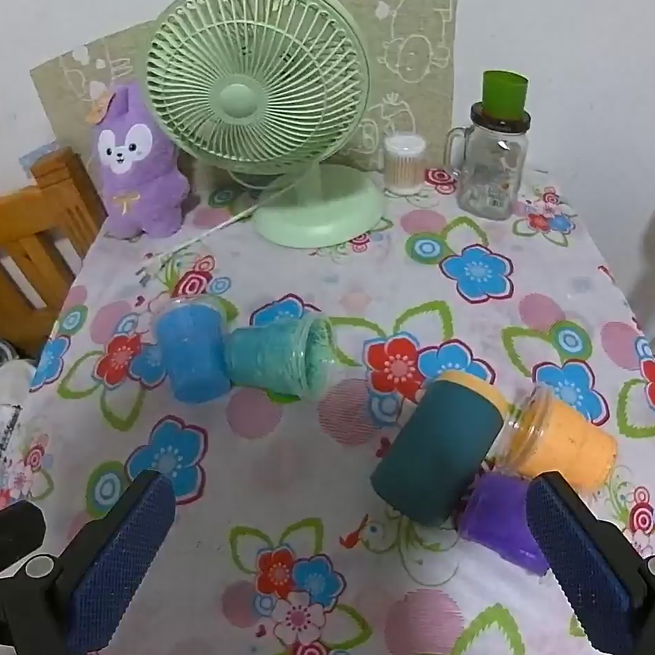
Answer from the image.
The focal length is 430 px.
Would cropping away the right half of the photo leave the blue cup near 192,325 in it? yes
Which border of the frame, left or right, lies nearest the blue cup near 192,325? left
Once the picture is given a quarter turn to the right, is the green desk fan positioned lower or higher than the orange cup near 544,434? higher
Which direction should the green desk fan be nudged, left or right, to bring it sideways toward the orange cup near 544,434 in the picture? right
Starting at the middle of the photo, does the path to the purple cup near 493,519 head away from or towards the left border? away from
